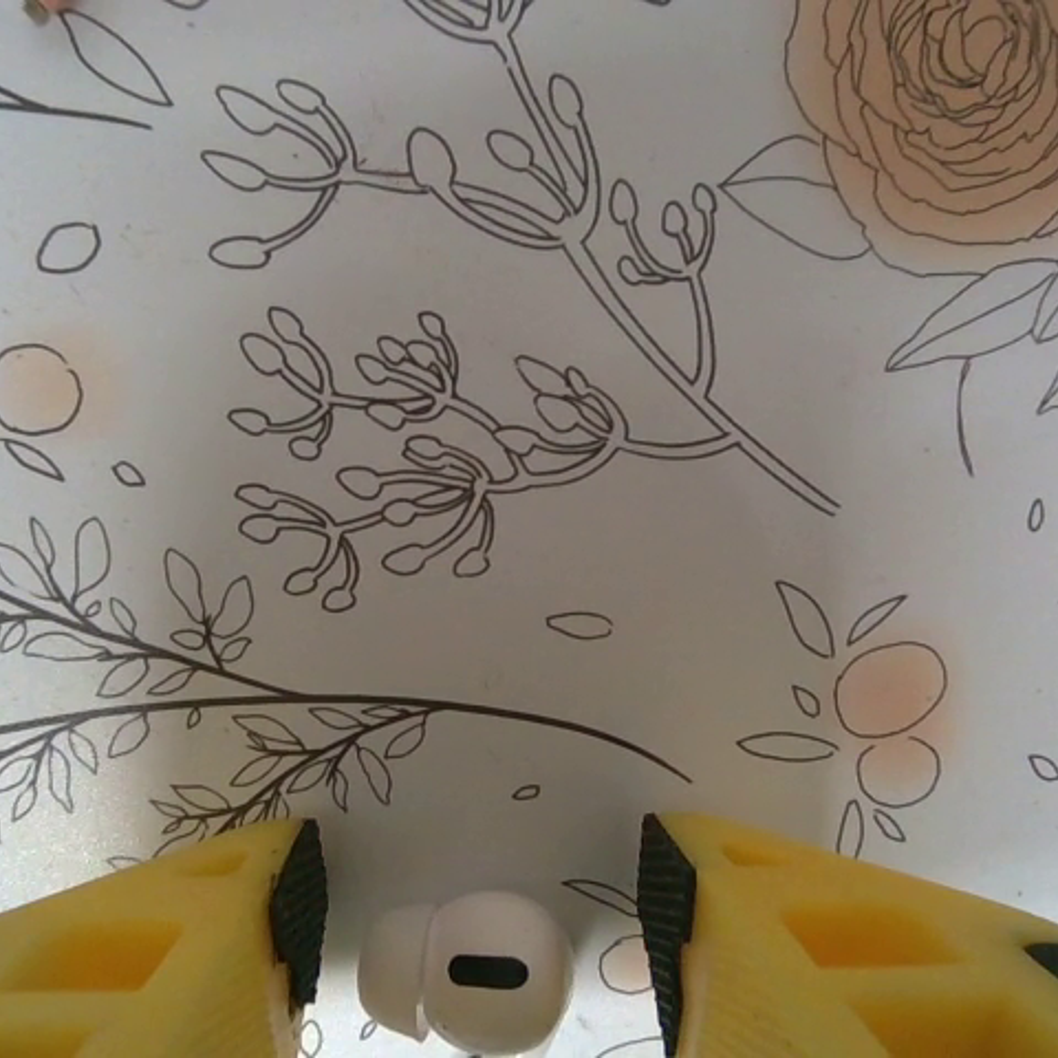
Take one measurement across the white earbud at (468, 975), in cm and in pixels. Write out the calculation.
Real size ~ 2.2 cm
Edge pixels: (360, 975), (571, 975)
Apparent size = 571 - 360 = 211 px
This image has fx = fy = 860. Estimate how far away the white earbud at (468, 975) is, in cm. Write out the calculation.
Depth = focal length * real size / apparent size = 860 * 2.2 / 211 = 9.0 cm
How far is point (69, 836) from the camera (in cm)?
9.1
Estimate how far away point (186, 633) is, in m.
0.088
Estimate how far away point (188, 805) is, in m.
0.091
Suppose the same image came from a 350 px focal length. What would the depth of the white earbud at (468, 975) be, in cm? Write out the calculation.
Depth = focal length * real size / apparent size = 350 * 2.2 / 211 = 3.6 cm
